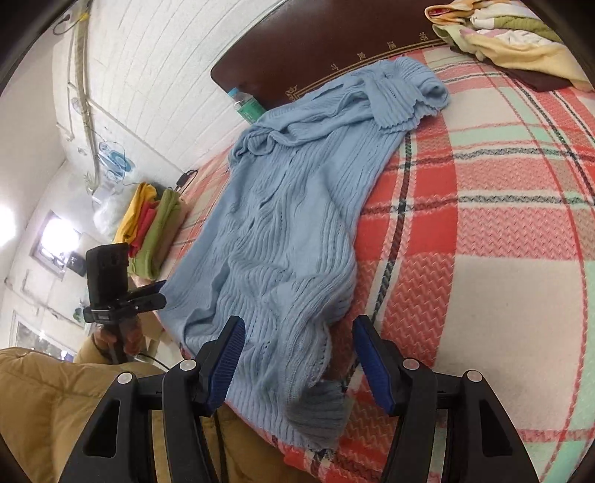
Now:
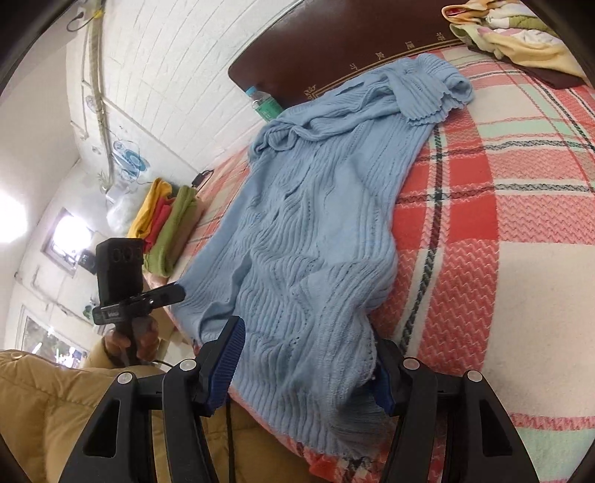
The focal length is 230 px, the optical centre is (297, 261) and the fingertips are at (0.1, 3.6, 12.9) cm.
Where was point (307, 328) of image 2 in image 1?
[276, 333]
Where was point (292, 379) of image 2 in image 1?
[264, 379]
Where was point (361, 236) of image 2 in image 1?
[324, 249]
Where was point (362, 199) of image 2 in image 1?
[327, 212]
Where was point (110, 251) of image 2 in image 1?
[99, 258]
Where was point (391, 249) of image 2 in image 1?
[349, 262]
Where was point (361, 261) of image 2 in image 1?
[321, 275]
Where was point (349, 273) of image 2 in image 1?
[308, 286]
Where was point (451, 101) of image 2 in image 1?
[423, 108]
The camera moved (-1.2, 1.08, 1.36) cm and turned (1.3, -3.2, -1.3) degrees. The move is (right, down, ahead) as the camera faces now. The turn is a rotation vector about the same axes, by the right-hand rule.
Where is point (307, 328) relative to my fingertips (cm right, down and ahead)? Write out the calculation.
Match in image 1: (276, 333)
Lens distortion: small
Without the rotation = (276, 333) rotated by (-1.3, 3.2, 1.3) degrees = (287, 338)
Disparity in x = 287 − 307 = -20 px
Pixels from centre = 287 − 297 = -10 px
Depth = (focal length × move right − pixels from centre × move ahead) / disparity = (230 × (-1.2) − (-10) × 1.36) / (-20) = (-276 − (-13.6)) / (-20) = -262.4 / (-20) = 13.1 cm
Right of the camera ≈ 0.6 cm
Down from the camera ≈ 4.0 cm
From the fingertips = (right, down, depth) − fingertips = (0.6, 4.0, 13.1) − (0.1, 3.6, 12.9) = (0.5, 0.4, 0.2) cm
If I closed now, would that point be between the fingertips? yes
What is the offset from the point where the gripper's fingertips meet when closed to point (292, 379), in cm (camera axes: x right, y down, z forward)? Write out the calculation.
Match in image 1: (264, 379)
Lens distortion: too large to triangulate
Depth ≈ 11.4 cm
Right of the camera ≈ -0.3 cm
Down from the camera ≈ 6.5 cm
From the fingertips = (right, down, depth) − fingertips = (-0.3, 6.5, 11.4) − (0.1, 3.6, 12.9) = (-0.4, 2.9, -1.5) cm
If I closed now, would that point be between the fingertips? no
